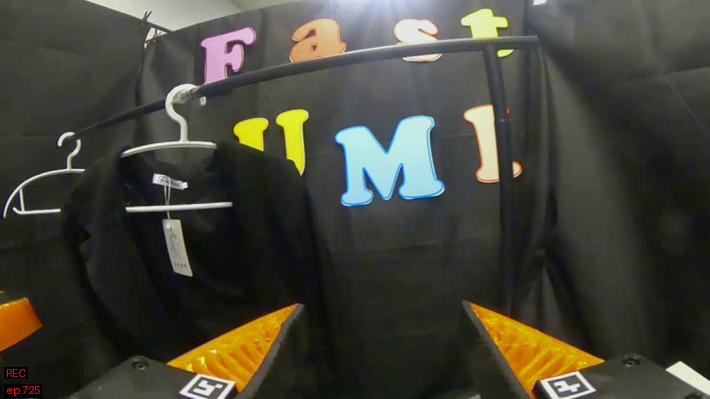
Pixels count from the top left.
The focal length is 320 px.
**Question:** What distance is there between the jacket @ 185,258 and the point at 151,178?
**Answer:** 13.2 cm

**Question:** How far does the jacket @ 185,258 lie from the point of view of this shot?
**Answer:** 37.1 cm

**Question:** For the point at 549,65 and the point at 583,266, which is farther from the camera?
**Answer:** The point at 549,65

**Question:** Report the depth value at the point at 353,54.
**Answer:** 30.6 cm

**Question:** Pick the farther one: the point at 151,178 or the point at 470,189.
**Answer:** The point at 470,189

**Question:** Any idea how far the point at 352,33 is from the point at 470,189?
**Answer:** 82.7 cm

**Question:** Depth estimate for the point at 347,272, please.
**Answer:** 99.0 cm

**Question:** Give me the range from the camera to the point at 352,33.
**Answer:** 109.0 cm

